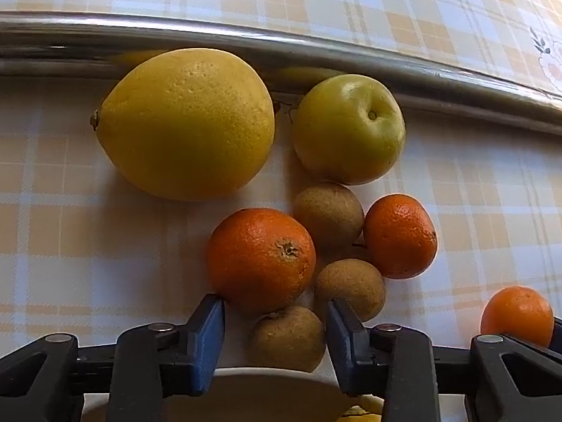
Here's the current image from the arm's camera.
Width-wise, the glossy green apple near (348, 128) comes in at 5 cm.
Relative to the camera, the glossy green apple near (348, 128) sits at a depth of 18 cm.
